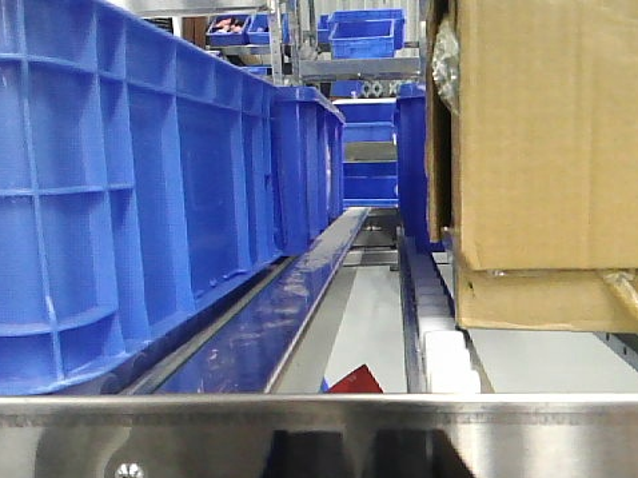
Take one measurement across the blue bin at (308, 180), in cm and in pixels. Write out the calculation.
Actual span ≈ 16.5 cm
Edges: (308, 88), (308, 245)
Span in the image = 245 - 88 = 157 px
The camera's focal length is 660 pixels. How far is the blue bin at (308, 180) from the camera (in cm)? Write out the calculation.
Depth = focal length × actual span / span in the image = 660 × 16.5 / 157 = 69.4 cm
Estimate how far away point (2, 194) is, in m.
0.253
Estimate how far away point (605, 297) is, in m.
0.357
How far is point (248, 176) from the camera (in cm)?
56.5
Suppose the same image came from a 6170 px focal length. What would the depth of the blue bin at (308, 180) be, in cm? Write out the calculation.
Depth = focal length × actual span / span in the image = 6170 × 16.5 / 157 = 648.4 cm
